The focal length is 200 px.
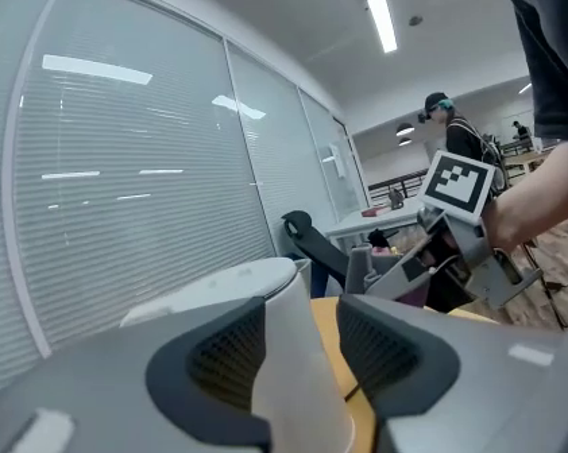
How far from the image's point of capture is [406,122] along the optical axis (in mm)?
3212

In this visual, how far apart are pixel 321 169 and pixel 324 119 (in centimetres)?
97.8

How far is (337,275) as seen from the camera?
111.1 cm

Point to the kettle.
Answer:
[298,398]

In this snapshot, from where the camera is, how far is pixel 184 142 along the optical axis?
82.4 centimetres

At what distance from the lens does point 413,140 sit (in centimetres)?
374.8

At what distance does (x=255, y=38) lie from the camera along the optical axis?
1421 millimetres

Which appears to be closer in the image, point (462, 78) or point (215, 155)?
point (215, 155)

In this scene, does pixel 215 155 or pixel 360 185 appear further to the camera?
pixel 360 185

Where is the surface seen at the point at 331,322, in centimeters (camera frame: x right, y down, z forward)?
(11.4, 24.7, 49.2)

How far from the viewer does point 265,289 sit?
6.54 inches

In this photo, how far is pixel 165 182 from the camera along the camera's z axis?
0.74 metres

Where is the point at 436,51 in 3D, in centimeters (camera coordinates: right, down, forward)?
(268.4, -309.2, 223.5)

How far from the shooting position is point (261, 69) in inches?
55.33

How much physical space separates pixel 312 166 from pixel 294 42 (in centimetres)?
204.0

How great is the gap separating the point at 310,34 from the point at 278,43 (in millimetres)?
744

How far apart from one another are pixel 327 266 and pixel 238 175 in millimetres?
685
